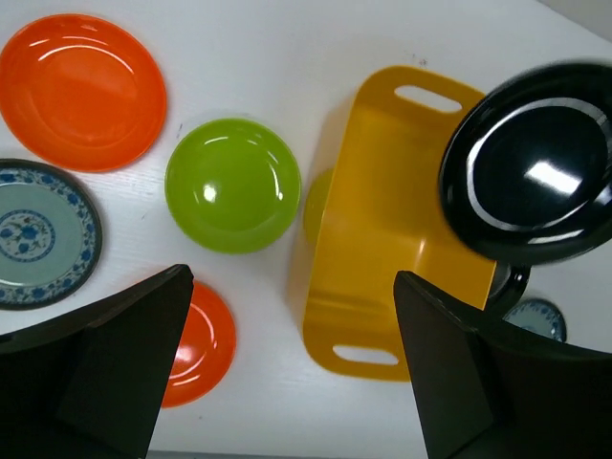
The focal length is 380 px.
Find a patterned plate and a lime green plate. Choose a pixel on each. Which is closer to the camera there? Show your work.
Patterned plate: at (50, 220), depth: about 38.4 cm
Lime green plate: at (232, 174), depth: about 43.0 cm
Comparison: 38.4 < 43.0
Closer: patterned plate
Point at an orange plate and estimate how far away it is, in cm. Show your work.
Pixel: (207, 346)
Edge pixels: (191, 401), (219, 297)
Size in the image = sqrt((219 - 191)^2 + (401 - 297)^2) = 108 px
True size: about 12.6 cm
Distance from the camera = focal length * true size / size in the image = 380 * 12.6 / 108 = 44.3 cm
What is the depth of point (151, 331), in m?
0.114
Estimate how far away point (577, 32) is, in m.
0.555
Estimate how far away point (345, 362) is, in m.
0.398
